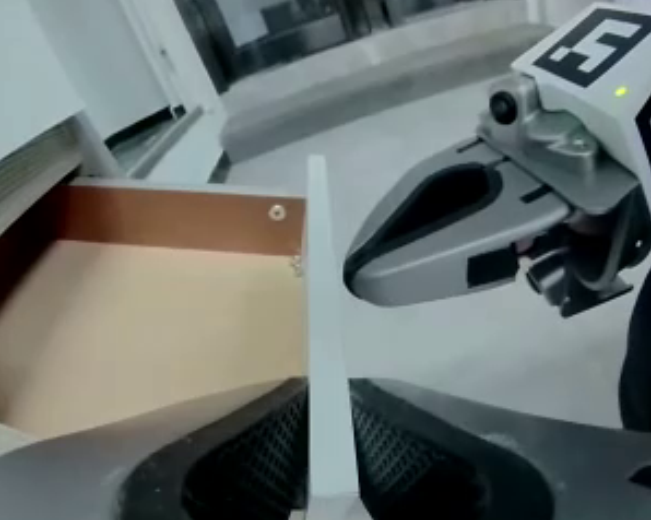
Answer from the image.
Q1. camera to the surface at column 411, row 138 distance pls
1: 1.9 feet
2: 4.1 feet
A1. 2

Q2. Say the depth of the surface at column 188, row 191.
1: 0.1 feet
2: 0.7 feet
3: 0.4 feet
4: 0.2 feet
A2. 2

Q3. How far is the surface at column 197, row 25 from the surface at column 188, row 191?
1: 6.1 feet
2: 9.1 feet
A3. 1

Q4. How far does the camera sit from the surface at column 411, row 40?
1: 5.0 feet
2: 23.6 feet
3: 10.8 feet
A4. 1

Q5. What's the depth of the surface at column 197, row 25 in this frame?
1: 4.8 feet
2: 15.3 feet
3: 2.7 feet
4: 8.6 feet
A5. 1

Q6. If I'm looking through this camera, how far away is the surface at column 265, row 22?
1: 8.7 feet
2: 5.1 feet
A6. 2

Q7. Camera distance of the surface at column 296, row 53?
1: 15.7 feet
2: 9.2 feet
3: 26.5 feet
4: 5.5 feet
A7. 4

